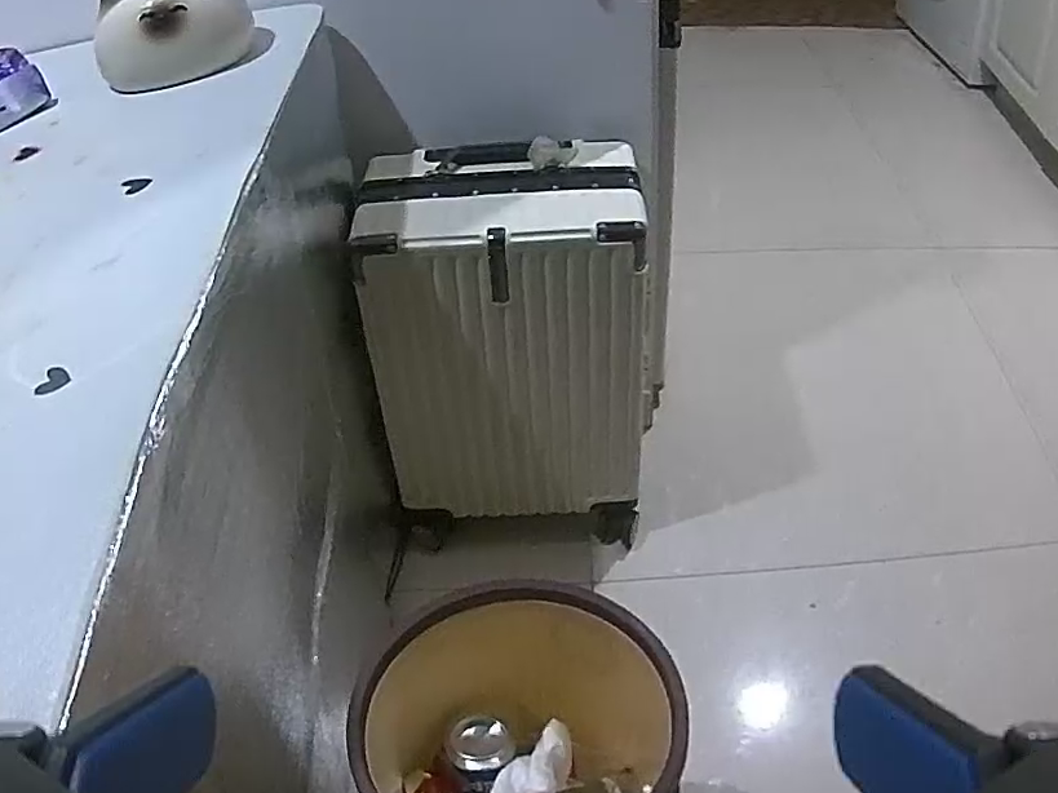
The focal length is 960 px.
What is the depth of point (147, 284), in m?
0.666
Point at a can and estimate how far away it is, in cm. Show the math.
Position in the image: (479, 739)
Edges: (460, 791), (494, 715)
Span in pixels = √((494 - 460)² + (791 - 715)²) = 83 px
Actual span ≈ 7.2 cm
Depth = focal length × actual span / span in pixels = 960 × 7.2 / 83 = 83.3 cm
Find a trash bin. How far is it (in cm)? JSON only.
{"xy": [529, 658], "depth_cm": 79.4}
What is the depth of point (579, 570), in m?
1.381
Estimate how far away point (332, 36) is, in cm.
109.3
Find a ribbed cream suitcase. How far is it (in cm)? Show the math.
Position in the image: (500, 261)
Edges: (367, 342), (647, 342)
Span in pixels = 647 - 367 = 280 px
Actual span ≈ 33.9 cm
Depth = focal length × actual span / span in pixels = 960 × 33.9 / 280 = 116.2 cm
